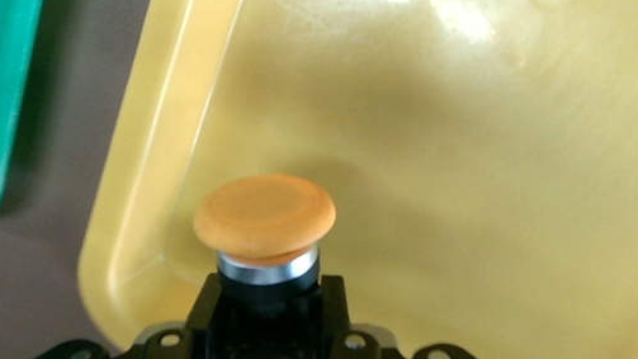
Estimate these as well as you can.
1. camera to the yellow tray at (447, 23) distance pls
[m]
0.186
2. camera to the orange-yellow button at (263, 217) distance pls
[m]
0.137
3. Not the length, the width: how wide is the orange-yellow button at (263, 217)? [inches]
1.6
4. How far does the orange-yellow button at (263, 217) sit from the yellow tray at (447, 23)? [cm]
10.4
